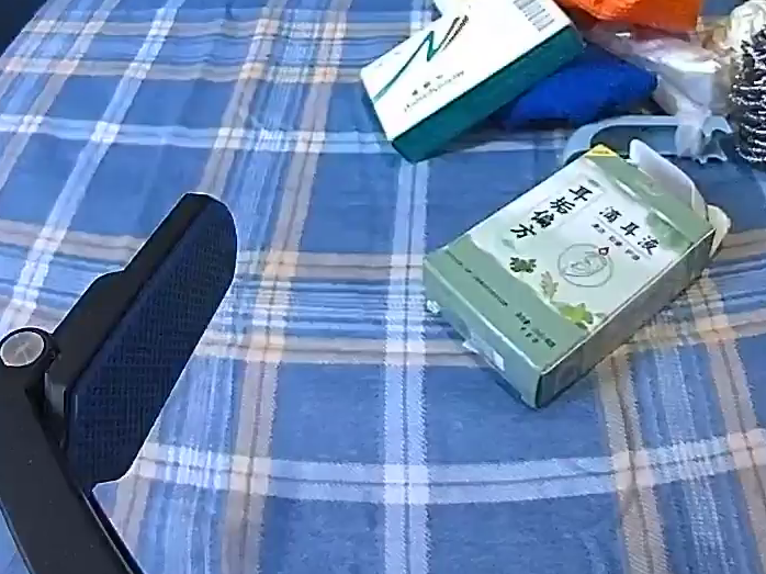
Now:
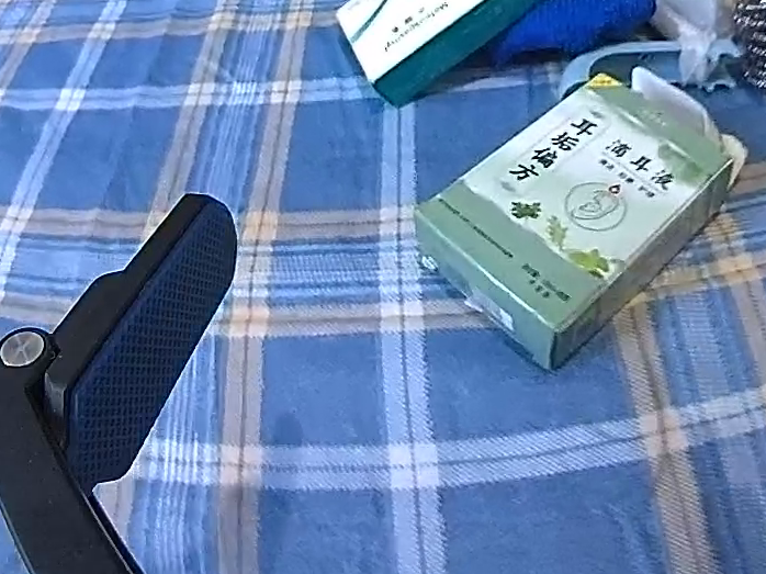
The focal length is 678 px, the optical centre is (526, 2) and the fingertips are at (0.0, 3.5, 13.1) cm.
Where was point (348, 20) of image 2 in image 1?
[371, 79]
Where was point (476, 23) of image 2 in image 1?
[490, 91]
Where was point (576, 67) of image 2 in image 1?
[579, 136]
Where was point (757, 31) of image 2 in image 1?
[749, 110]
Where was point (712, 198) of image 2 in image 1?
[694, 263]
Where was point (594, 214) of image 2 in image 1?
[584, 272]
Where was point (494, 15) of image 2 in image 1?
[506, 85]
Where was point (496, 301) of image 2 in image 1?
[490, 344]
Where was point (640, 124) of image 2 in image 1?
[632, 193]
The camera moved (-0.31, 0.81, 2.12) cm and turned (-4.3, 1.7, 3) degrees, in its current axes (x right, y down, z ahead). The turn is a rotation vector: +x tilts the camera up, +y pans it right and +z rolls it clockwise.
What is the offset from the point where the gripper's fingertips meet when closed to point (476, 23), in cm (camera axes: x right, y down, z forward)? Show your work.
Same point in image 1: (490, 91)
Lens distortion: small
Without the rotation = (490, 91) rotated by (4.3, -1.7, -3) degrees = (473, 42)
Shift in y = 42 - 23 = 19 px
Pixels from centre = 42 - 2 = 40 px
Depth = (focal length · move down - pixels from centre · move ahead) / shift = (678 · 0.81 - 40 · 2.12) / 19 = (549.18 - 84.8) / 19 = 464.38 / 19 = 24.4 cm
Right of the camera = (x - centre x) · depth / focal length = (476 - 526) · 24.4 / 678 = -1.8 cm
Down from the camera = (y - centre y) · depth / focal length = (23 - 2) · 24.4 / 678 = 0.8 cm
Offset = (right, down, depth) - fingertips = (-1.8, 0.8, 24.4) - (0.0, 3.5, 13.1) = (-1.8, -2.7, 11.3) cm
Would closing now pinch that exact spot? no
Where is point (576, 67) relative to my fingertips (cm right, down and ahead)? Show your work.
Same point in image 1: (579, 136)
Lens distortion: too large to triangulate
Estimated depth ≈ 24.2 cm
Right of the camera = (x - centre x) · depth / focal length = (576 - 526) · 24.2 / 678 = 1.8 cm
Down from the camera = (y - centre y) · depth / focal length = (67 - 2) · 24.2 / 678 = 2.3 cm
Offset = (right, down, depth) - fingertips = (1.8, 2.3, 24.2) - (0.0, 3.5, 13.1) = (1.8, -1.2, 11.1) cm
Would closing now pinch that exact spot? no
